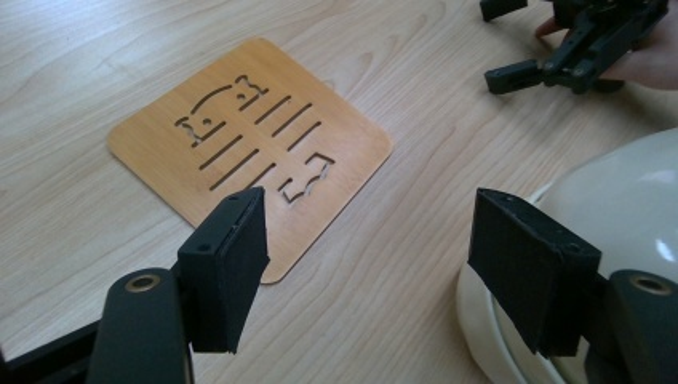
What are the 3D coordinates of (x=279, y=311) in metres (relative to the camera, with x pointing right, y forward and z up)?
(-0.034, 0.195, -0.067)

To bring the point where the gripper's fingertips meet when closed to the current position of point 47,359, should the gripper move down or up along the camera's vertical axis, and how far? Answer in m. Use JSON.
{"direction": "down", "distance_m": 0.021}

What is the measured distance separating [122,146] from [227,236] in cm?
17.7

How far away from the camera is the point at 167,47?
9.93 inches

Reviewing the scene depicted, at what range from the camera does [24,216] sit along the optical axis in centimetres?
18.7

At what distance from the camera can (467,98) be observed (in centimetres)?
29.6

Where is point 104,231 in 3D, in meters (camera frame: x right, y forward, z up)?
(-0.131, 0.192, -0.022)

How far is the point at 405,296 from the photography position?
0.214m

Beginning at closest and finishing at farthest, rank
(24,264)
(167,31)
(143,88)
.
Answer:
(24,264), (143,88), (167,31)

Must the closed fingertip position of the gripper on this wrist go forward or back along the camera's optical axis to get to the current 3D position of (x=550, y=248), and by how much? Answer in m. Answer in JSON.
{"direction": "back", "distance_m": 0.044}

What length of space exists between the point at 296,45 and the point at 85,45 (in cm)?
14.8

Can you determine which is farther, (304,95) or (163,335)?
(304,95)

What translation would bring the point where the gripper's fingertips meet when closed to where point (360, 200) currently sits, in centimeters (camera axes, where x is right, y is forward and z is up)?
(0.5, 12.1, 0.2)

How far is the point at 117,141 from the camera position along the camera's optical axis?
0.212 meters

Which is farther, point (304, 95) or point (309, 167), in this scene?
point (304, 95)

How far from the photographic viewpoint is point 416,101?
0.924ft

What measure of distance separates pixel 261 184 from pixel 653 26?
12.15 inches

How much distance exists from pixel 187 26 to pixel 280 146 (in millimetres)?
126

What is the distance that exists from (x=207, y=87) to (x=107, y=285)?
5.50 inches

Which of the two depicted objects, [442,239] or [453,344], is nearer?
[453,344]

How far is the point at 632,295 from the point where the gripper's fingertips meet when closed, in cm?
6.8

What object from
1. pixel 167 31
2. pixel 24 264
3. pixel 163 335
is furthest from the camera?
pixel 167 31

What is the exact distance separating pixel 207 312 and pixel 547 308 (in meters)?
0.070

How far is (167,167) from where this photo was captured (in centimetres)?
21.2

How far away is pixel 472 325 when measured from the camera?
0.594 feet

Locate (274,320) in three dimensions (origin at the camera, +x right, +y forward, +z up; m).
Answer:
(-0.036, 0.192, -0.071)

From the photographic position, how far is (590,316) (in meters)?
0.068
